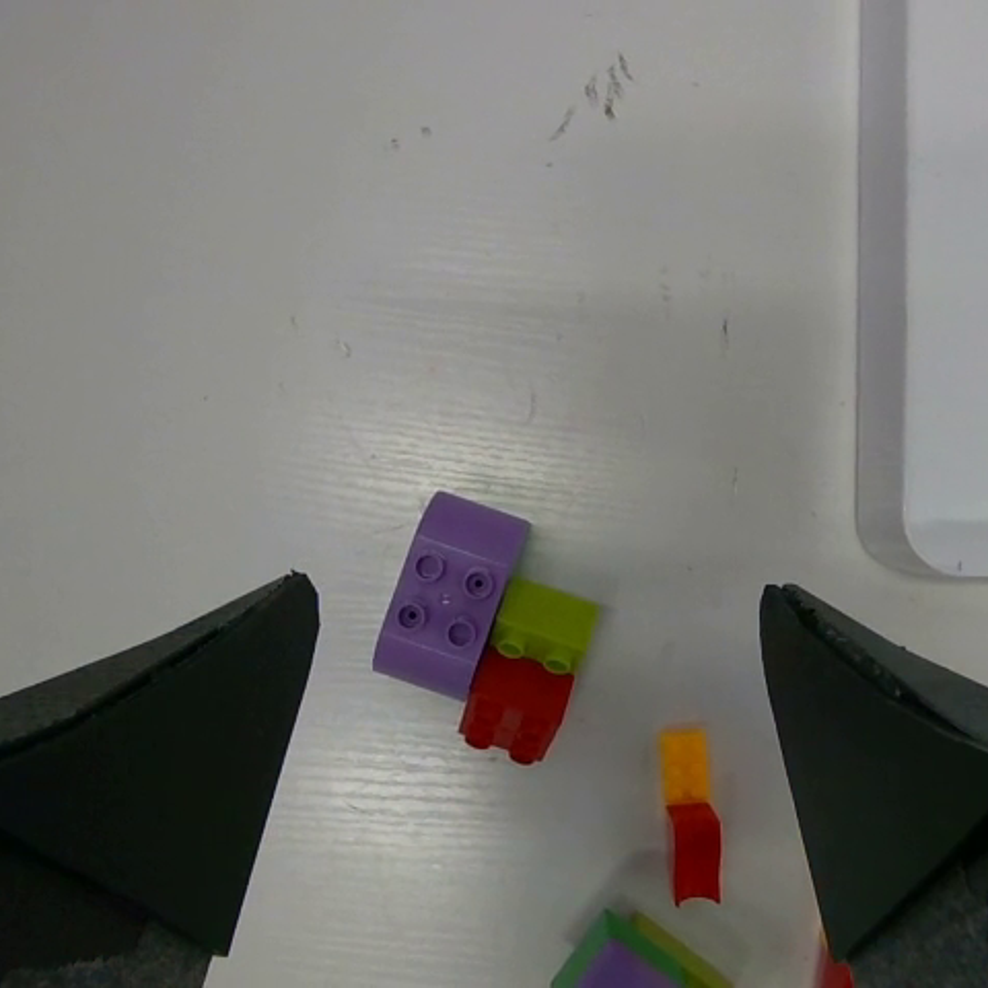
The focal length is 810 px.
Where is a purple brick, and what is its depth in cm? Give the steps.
Position in the image: (468, 546)
Opposite edges: (415, 685), (481, 508)
Apparent size = sqrt((481 - 415)^2 + (685 - 508)^2) = 189 px
Physical size: about 6.0 cm
Depth = focal length * physical size / apparent size = 810 * 6.0 / 189 = 25.7 cm
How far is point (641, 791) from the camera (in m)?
0.294
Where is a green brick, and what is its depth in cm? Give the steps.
Position in the image: (544, 626)
Opposite edges: (533, 658), (556, 592)
Apparent size = sqrt((556 - 533)^2 + (658 - 592)^2) = 70 px
Physical size: about 2.3 cm
Depth = focal length * physical size / apparent size = 810 * 2.3 / 70 = 26.6 cm
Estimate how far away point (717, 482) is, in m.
0.301
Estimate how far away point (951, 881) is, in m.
0.079
